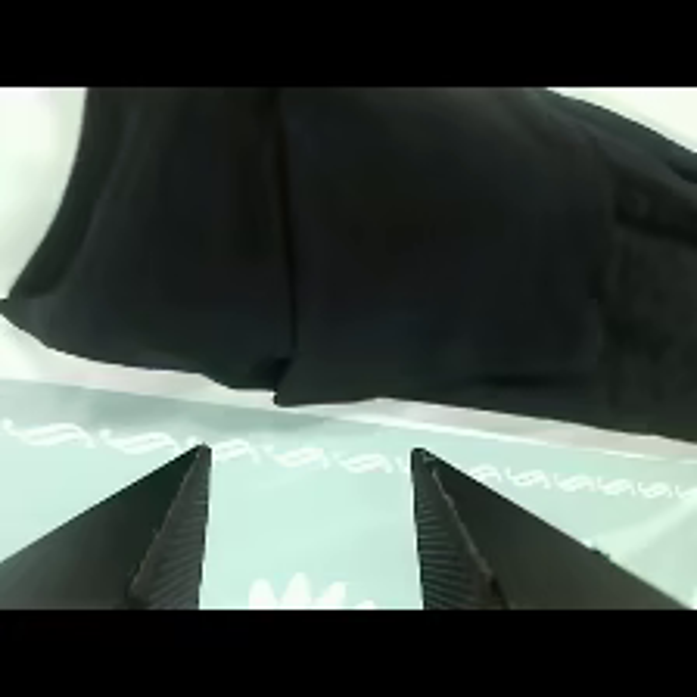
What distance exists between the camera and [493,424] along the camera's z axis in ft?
1.260

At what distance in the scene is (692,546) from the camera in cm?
47.3

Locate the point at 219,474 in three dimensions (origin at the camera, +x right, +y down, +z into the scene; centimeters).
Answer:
(-4.4, 4.8, 31.6)

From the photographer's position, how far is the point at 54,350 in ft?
0.915

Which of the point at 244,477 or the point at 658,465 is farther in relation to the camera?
the point at 658,465

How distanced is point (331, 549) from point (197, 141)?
190 millimetres

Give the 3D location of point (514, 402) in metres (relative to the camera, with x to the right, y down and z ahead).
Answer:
(0.096, 0.021, 0.376)

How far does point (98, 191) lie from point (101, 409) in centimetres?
8.3

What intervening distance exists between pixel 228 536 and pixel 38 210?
153 mm

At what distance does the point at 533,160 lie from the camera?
0.336 m

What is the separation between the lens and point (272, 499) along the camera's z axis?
32.9cm

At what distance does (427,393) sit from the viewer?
1.159 ft

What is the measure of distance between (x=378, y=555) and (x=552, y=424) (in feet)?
0.400

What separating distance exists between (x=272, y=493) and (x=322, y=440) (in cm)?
3.2

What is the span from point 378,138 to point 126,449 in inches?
6.31

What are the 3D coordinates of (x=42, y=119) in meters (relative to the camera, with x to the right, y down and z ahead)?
(-0.102, -0.087, 0.269)

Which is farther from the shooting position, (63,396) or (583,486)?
(583,486)

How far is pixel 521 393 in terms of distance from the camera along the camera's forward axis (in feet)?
1.221

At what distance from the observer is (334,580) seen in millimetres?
349

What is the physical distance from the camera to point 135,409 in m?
0.296
